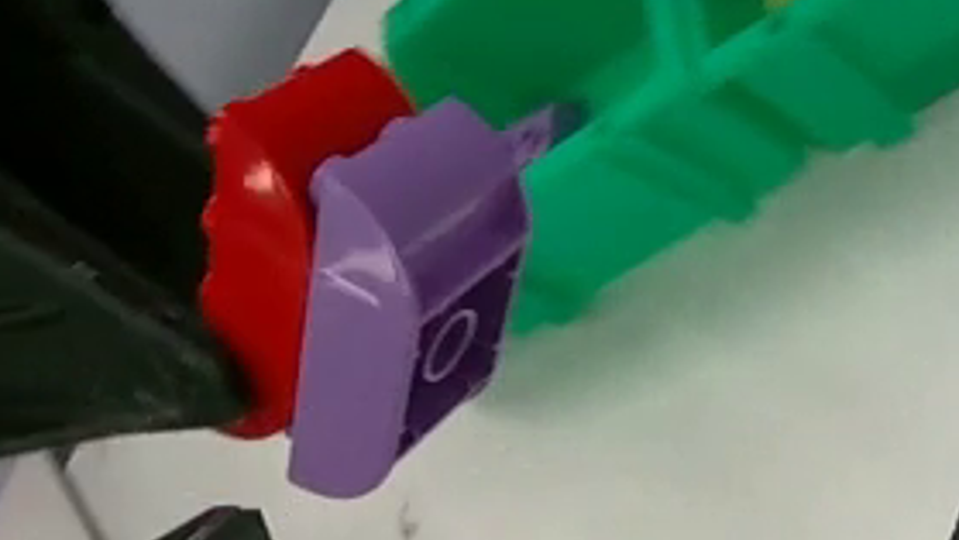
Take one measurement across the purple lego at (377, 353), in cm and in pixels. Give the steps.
True size ≈ 6.7 cm
Endpoints: (331, 498), (458, 105)
Apparent size = sqrt((458 - 331)^2 + (498 - 105)^2) = 413 px
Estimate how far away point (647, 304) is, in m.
0.516
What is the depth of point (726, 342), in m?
0.483
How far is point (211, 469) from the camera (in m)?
0.678
